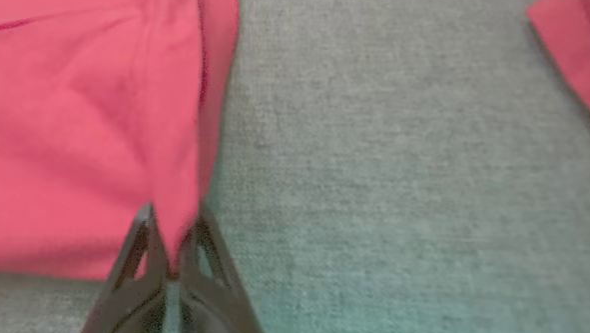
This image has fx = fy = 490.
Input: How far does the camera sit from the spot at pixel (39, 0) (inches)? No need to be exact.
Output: 6 in.
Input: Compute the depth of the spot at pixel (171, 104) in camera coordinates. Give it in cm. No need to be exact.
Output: 12 cm.
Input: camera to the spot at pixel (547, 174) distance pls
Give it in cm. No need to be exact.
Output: 13 cm.
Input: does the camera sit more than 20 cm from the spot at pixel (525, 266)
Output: No.
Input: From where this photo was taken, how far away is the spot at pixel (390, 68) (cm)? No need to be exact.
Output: 15 cm.
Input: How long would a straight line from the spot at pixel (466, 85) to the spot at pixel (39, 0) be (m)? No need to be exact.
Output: 0.14 m.
